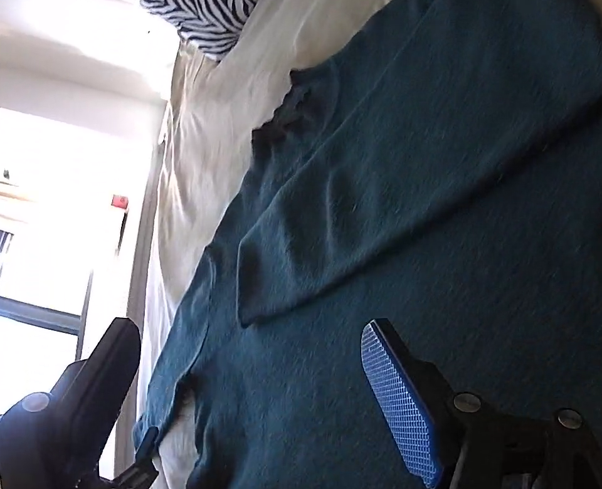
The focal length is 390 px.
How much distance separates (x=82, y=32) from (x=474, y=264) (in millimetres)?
2285

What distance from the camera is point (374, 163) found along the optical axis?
0.754 ft

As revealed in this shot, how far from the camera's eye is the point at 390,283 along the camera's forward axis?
203mm

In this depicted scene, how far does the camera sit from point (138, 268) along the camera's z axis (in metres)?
1.587

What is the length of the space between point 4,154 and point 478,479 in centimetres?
269.1

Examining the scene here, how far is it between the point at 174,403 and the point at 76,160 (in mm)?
2114

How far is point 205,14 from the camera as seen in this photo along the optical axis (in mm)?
682

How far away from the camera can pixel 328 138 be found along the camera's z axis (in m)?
0.288

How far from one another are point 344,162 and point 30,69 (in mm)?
2434

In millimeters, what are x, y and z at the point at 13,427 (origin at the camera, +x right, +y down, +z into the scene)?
(-58, 40, 57)

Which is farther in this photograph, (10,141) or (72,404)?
(10,141)

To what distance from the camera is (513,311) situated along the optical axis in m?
0.138

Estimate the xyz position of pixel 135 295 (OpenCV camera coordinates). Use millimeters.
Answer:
(-685, 221, 1503)

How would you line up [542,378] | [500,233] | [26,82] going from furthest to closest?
[26,82] → [500,233] → [542,378]

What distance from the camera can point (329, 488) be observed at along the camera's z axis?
0.194 meters

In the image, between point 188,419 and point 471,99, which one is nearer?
point 471,99

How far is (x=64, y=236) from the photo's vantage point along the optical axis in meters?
2.360

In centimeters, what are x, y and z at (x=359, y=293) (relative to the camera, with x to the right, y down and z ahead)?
(3.4, 2.8, 22.2)

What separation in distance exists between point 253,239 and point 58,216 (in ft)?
8.275

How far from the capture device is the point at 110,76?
194.8 centimetres

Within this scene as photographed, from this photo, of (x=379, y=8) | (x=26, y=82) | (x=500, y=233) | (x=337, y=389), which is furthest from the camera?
(x=26, y=82)

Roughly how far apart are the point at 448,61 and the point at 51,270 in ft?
9.008

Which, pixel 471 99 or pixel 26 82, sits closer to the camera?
pixel 471 99
